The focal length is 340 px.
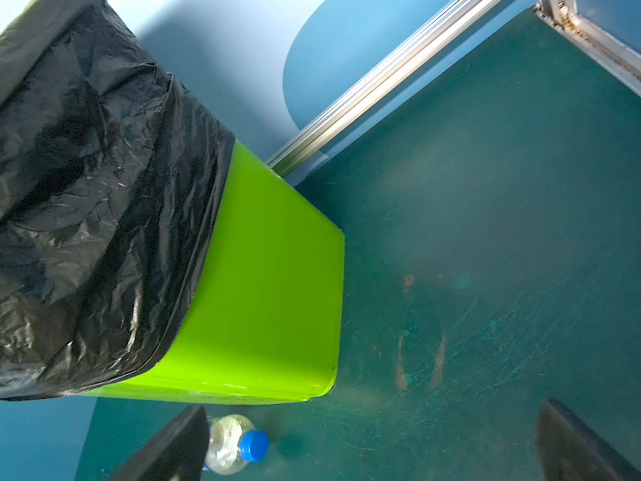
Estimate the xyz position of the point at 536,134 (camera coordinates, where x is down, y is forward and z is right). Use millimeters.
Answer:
(-117, 365, 257)

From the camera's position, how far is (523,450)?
26.4cm

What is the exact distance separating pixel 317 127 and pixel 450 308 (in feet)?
1.066

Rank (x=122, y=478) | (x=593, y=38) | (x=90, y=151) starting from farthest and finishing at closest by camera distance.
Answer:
(x=593, y=38) > (x=90, y=151) > (x=122, y=478)

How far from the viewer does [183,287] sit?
27.9 cm

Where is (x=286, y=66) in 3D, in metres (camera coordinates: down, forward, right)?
(-0.242, 0.503, -0.046)

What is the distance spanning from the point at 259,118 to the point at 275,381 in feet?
1.255

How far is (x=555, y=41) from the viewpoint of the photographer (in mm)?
398

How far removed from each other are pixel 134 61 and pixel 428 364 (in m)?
0.373

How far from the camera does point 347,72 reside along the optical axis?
1.698ft

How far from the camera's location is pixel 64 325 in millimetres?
229

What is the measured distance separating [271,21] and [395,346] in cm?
42.7

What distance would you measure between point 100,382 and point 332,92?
0.457 metres

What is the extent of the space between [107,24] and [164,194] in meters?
0.125

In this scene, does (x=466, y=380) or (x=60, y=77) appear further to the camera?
(x=466, y=380)

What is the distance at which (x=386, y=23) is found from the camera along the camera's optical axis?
1.537ft

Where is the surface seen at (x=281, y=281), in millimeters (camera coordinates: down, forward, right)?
(40, 367, -38)

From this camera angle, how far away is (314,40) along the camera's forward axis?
1.574 feet

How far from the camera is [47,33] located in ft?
0.767

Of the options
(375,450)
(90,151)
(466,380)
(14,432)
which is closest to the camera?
(90,151)

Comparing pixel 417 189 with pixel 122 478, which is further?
pixel 417 189

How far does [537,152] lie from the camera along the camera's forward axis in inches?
14.03

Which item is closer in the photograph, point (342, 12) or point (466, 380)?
point (466, 380)
